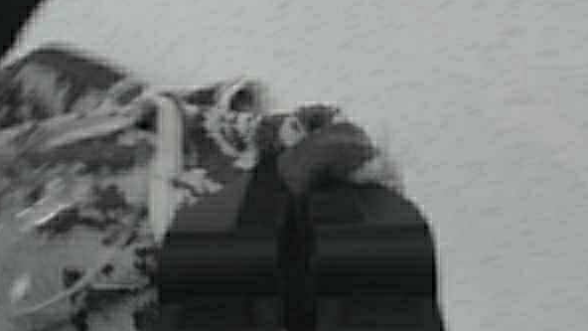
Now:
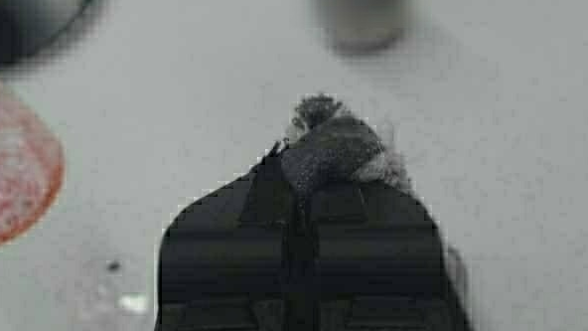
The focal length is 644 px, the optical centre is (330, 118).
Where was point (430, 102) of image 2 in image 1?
out of view
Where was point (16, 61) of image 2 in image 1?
out of view
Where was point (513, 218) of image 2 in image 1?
out of view
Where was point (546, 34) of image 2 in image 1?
out of view
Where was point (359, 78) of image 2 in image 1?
out of view
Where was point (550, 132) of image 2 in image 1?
out of view
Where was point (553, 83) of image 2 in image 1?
out of view
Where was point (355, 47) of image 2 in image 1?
out of view
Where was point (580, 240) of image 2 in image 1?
out of view
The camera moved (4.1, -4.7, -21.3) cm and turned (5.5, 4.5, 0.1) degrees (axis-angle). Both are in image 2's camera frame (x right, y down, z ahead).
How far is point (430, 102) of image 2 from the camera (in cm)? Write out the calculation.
Match in image 1: out of view, so can't triangulate
Depth ≈ 51.4 cm
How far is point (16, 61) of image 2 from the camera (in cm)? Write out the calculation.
Match in image 1: out of view, so can't triangulate
Depth ≈ 62.8 cm
